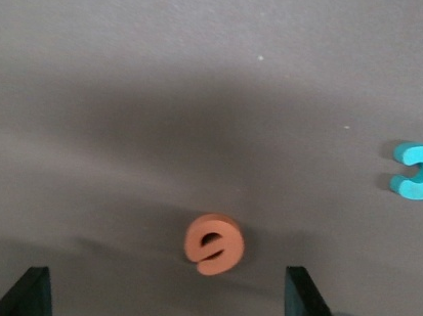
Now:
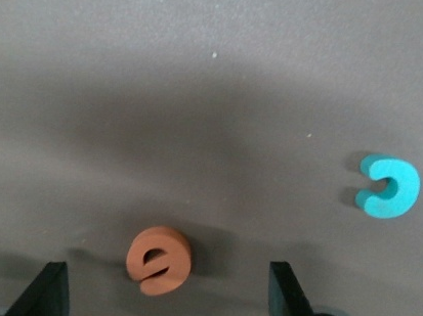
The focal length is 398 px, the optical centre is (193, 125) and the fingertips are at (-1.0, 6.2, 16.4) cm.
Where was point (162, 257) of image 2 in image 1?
[218, 240]
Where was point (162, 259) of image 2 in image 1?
[217, 242]
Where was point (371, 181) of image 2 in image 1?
[404, 166]
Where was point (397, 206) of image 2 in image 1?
out of view
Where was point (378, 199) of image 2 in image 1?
[411, 183]
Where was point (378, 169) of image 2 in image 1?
[411, 155]
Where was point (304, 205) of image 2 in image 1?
[343, 190]
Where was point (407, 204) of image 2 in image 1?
out of view
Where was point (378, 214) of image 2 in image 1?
[412, 196]
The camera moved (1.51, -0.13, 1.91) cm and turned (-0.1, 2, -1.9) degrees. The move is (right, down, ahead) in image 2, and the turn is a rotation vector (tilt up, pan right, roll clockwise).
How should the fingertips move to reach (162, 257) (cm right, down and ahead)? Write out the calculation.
In image 1: (218, 240)
Lens distortion: small
Without the rotation = (218, 240) rotated by (0.1, -2, 1.9) degrees = (200, 240)
Disparity in x = 200 - 162 = 38 px
Pixels from centre = 200 - 193 = 7 px
Depth = (focal length * move right - pixels from centre * move ahead) / disparity = (398 * 1.51 - 7 * 1.91) / 38 = (600.98 - 13.37) / 38 = 587.61 / 38 = 15.5 cm
Right of the camera = (x - centre x) * depth / focal length = (162 - 193) * 15.5 / 398 = -1.2 cm
Down from the camera = (y - centre y) * depth / focal length = (257 - 125) * 15.5 / 398 = 5.1 cm
Offset = (right, down, depth) - fingertips = (-1.2, 5.1, 15.5) - (-1.0, 6.2, 16.4) = (-0.2, -1.1, -0.9) cm
Would the fingertips close on that exact spot? maybe
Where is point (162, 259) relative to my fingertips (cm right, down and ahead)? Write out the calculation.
In image 1: (217, 242)
Lens distortion: small
Without the rotation = (217, 242) rotated by (0.1, -2, 1.9) degrees = (199, 242)
Disparity in x = 199 - 162 = 37 px
Pixels from centre = 199 - 193 = 6 px
Depth = (focal length * move right - pixels from centre * move ahead) / disparity = (398 * 1.51 - 6 * 1.91) / 37 = (600.98 - 11.46) / 37 = 589.52 / 37 = 15.9 cm
Right of the camera = (x - centre x) * depth / focal length = (162 - 193) * 15.9 / 398 = -1.2 cm
Down from the camera = (y - centre y) * depth / focal length = (259 - 125) * 15.9 / 398 = 5.4 cm
Offset = (right, down, depth) - fingertips = (-1.2, 5.4, 15.9) - (-1.0, 6.2, 16.4) = (-0.2, -0.8, -0.5) cm
Would the fingertips close on that exact spot? yes
